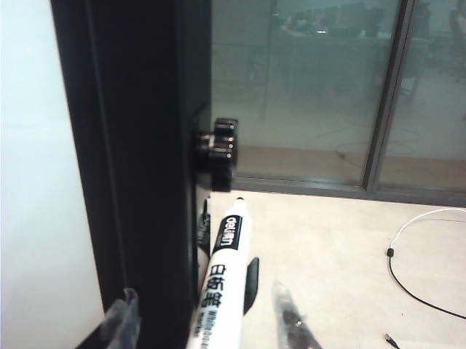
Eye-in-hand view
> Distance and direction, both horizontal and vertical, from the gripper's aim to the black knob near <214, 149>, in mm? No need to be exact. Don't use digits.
Right three millimetres; up forty-two millimetres
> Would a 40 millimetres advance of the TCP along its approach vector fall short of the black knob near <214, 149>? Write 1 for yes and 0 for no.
0
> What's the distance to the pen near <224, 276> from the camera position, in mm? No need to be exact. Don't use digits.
One hundred ten millimetres
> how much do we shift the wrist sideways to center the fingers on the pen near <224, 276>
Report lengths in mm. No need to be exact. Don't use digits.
Right four millimetres
